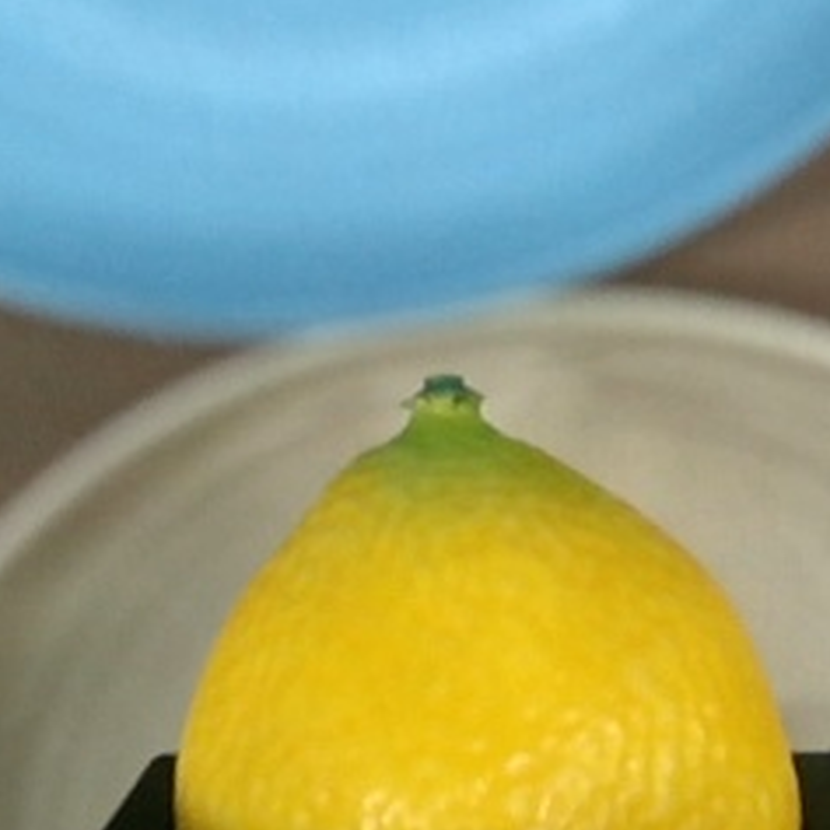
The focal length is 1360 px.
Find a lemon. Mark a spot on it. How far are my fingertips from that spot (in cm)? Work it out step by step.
Where the fingertips would meet: pixel (504, 800), depth ≈ 16.4 cm
Lemon: pixel (488, 810), depth ≈ 11.2 cm
Forward = object depth - fingertip depth = 11.2 - 16.4 = -5.2 cm
Right of the fingertips ≈ 0.2 cm
Down from the fingertips ≈ -1.8 cm
Total distance = √(forward² + right² + down²) = √((-5.2)² + 0.2² + (-1.8)²) = 5.5 cm
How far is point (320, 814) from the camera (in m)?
0.115
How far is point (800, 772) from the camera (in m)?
0.145
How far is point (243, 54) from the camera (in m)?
0.170
